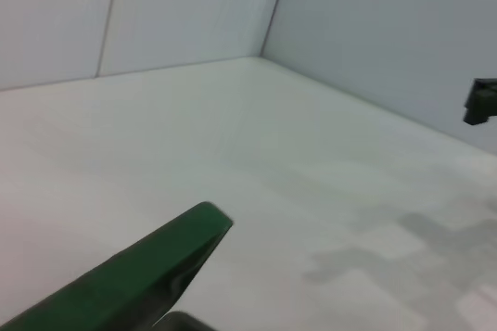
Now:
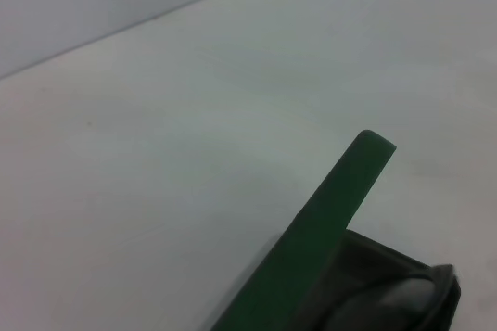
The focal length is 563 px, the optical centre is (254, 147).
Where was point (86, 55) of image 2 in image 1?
out of view
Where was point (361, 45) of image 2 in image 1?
[189, 147]
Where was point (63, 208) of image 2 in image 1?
out of view
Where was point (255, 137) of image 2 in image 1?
[61, 212]
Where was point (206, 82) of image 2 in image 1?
[20, 158]
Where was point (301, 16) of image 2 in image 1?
[137, 115]
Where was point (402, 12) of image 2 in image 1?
[233, 126]
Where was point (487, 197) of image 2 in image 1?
[283, 283]
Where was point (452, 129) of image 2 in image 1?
[261, 224]
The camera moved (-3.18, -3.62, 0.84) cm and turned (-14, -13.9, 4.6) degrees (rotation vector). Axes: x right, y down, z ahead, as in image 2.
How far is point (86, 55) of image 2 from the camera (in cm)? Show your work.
In image 1: out of view, so can't triangulate
Estimated depth ≈ 41.9 cm
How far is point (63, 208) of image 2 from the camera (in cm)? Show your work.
In image 1: out of view, so can't triangulate
Estimated depth ≈ 29.8 cm
